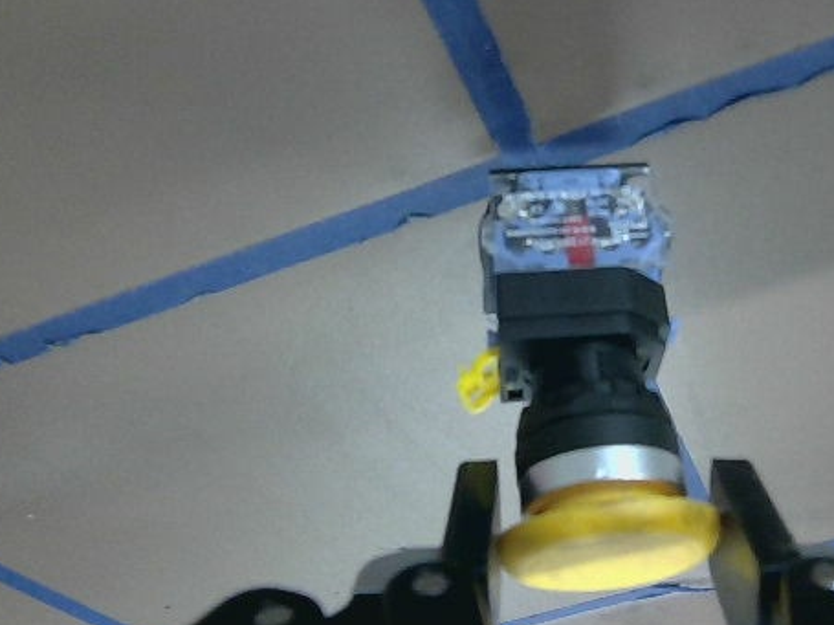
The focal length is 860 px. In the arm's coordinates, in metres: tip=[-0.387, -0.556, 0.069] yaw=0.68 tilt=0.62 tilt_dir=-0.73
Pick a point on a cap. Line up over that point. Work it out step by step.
Cap: at (605, 541)
Going straight down, the gripper lands at: (606, 502)
Error right in the image ≈ -0.004 m
Error up in the image ≈ 0.022 m, after correcting for the viewing angle (in raw pixels, the point is below the landing spot)
Image right, in the arm's axes = (cos(yaw), sin(yaw)) = (cos(0.68), sin(0.68)) = (0.778, 0.629)
Image up, in the arm's axes = (-sin(yaw), cos(yaw)) = (-0.629, 0.778)
Move = error right × image right + error up × image up = -0.004 × (0.778, 0.629) + 0.022 × (-0.629, 0.778) = (-0.017, 0.015) m
New position = tip + move = (-0.387, -0.556) + (-0.017, 0.015) = (-0.404, -0.541) m
Length of the move = √((-0.017)² + 0.015²) = 0.023 m
Lined up already (within 0.02 m)? 0.023 ≥ 0.02, so no
